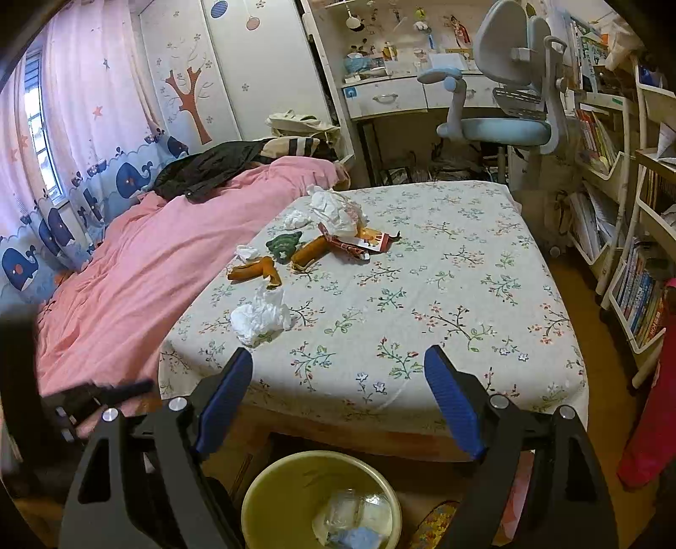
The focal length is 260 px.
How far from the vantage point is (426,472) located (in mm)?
418

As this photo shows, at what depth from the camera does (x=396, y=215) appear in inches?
17.40

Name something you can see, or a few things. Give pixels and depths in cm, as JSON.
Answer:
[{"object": "bin", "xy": [321, 503], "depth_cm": 38.6}, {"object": "worktop", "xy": [444, 275], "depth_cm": 28.1}]

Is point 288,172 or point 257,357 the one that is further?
point 288,172

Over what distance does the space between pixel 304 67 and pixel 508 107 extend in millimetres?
1027

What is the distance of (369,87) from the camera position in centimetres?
102.9

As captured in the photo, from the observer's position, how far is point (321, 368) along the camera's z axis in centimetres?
22.2

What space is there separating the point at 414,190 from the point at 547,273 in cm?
35.6

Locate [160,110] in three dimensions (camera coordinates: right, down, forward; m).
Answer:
(-1.281, -1.249, 1.224)

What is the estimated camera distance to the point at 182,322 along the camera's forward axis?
12.91 inches

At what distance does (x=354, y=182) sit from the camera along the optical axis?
128.2cm

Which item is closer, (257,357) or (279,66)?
(257,357)

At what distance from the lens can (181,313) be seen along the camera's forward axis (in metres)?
0.35

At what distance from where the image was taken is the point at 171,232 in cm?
52.5

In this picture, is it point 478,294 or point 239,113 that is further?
point 239,113

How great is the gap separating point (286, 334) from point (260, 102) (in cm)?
145.5

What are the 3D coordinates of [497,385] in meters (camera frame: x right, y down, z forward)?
(0.121, 0.077, 0.160)

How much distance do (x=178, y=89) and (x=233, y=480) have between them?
206.7 centimetres
